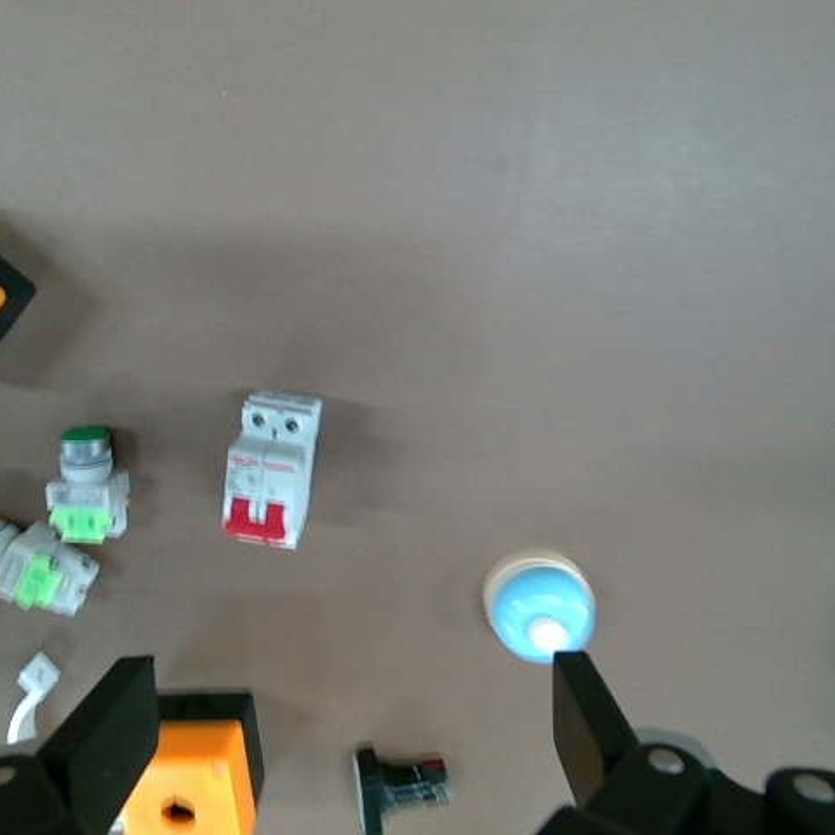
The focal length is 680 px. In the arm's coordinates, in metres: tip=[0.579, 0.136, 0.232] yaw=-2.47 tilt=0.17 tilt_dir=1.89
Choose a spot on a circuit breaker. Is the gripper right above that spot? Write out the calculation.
Circuit breaker: pixel (268, 474)
Going straight down, the gripper lands at: (400, 411)
Gap right in the image ≈ -0.063 m
Gap up in the image ≈ -0.015 m
Image right, in the arm's axes = (cos(yaw), sin(yaw)) = (cos(-2.47), sin(-2.47)) = (-0.783, -0.622)
Image up, in the arm's axes = (-sin(yaw), cos(yaw)) = (0.622, -0.783)
Move = gap right × image right + gap up × image up = -0.063 × (-0.783, -0.622) + (-0.015) × (0.622, -0.783) = (0.040, 0.051) m
New position = tip + move = (0.579, 0.136) + (0.040, 0.051) = (0.619, 0.187) m
Distance to move = √(0.040² + 0.051²) = 0.065 m
Lined up (within 0.02 m)? 0.065 ≥ 0.02, so no
